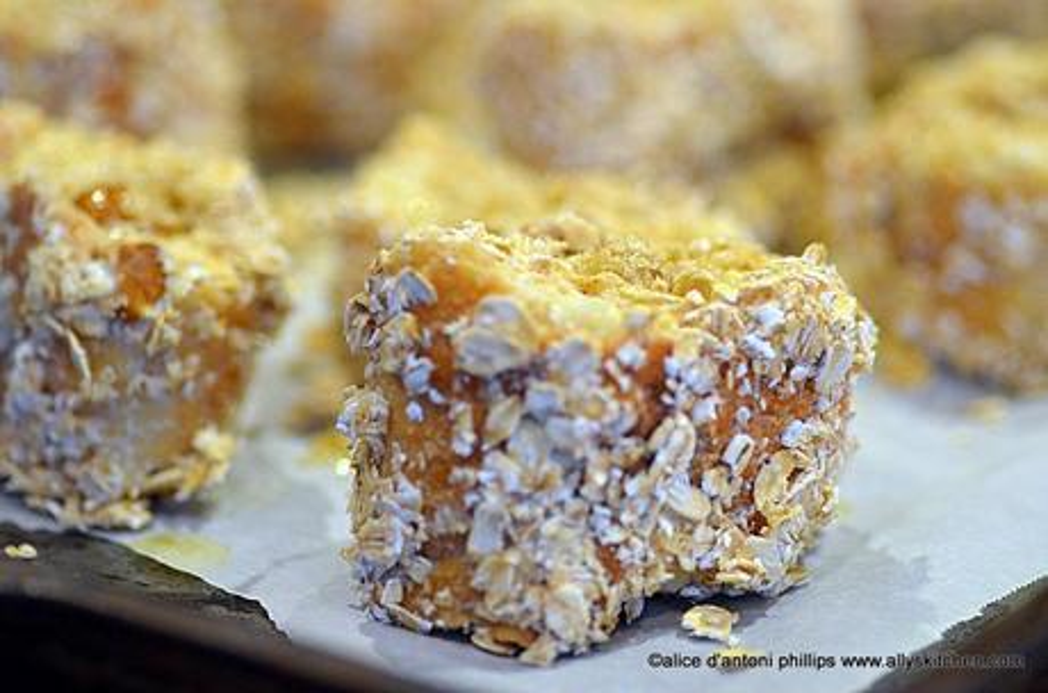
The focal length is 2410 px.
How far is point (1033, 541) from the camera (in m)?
0.304
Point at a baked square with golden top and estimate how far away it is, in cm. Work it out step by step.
Location: (591, 427)
Endpoints: (354, 482), (869, 363)
Apparent size = sqrt((869 - 354)^2 + (482 - 363)^2) = 529 px
True size: about 6.0 cm
Depth = focal length * true size / apparent size = 2410 * 6.0 / 529 = 27.3 cm
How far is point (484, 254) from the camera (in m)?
0.275
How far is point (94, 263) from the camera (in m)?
0.306
